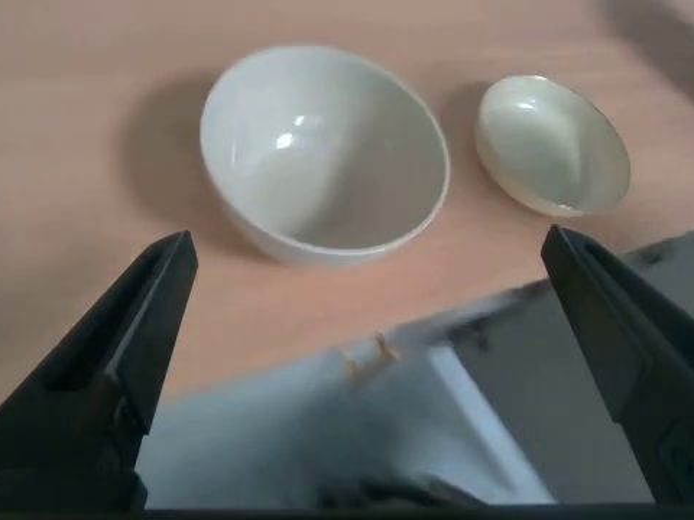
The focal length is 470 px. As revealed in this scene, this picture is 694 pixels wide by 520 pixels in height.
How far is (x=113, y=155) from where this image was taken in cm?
30.1

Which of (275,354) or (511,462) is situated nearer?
(275,354)

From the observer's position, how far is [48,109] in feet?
0.979

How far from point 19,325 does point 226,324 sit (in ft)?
0.359

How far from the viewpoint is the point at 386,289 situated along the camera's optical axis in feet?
1.063

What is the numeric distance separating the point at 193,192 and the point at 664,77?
551mm

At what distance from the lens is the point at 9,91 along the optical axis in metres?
0.294

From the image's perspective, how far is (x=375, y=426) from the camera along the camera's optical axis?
1.055 metres

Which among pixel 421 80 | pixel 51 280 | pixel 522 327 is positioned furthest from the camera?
pixel 522 327

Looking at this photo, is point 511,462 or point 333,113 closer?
point 333,113

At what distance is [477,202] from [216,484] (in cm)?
80.1

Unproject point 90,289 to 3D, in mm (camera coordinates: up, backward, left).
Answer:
(-17, -265, 147)

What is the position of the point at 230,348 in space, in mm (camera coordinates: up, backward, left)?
(-52, -275, 68)

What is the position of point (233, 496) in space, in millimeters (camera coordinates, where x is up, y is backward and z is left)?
(-464, -908, 222)

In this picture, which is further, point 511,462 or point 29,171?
point 511,462

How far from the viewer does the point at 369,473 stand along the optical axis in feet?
3.323

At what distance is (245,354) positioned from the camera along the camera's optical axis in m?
0.276

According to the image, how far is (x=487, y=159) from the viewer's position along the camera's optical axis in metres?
0.378

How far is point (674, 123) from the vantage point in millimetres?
516

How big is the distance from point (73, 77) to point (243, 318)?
0.201 meters

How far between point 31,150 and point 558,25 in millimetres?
525

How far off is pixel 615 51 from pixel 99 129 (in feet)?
1.779

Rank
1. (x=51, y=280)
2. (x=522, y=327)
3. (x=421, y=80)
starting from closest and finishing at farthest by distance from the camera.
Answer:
(x=51, y=280) < (x=421, y=80) < (x=522, y=327)
